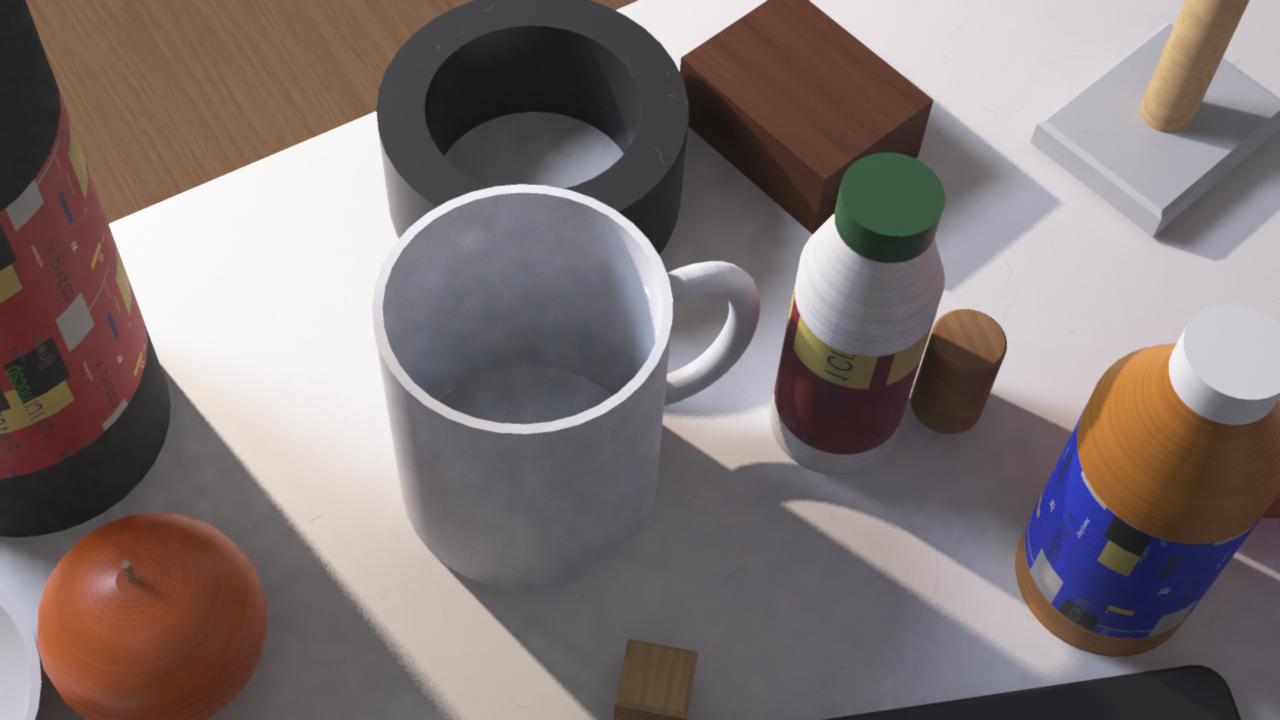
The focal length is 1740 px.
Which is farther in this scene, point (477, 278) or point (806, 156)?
point (806, 156)

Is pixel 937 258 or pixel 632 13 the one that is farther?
pixel 632 13

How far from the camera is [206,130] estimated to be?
1860mm

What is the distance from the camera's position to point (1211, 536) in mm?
487

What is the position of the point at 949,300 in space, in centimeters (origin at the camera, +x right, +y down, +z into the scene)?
(11.2, -2.2, 63.2)

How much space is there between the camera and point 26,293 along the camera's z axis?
47.4 centimetres

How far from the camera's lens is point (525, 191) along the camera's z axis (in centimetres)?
52.3

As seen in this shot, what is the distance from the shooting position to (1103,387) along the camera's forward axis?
497 millimetres

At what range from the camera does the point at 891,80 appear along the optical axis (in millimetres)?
643

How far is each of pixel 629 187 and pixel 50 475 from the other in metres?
0.210

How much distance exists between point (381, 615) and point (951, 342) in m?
0.205

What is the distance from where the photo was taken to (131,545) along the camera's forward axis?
0.502 meters

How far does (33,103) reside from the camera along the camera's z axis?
0.443 m

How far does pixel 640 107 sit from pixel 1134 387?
0.214 m

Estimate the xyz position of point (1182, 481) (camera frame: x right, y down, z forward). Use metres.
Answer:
(0.148, 0.033, 0.475)

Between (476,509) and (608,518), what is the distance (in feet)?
0.146
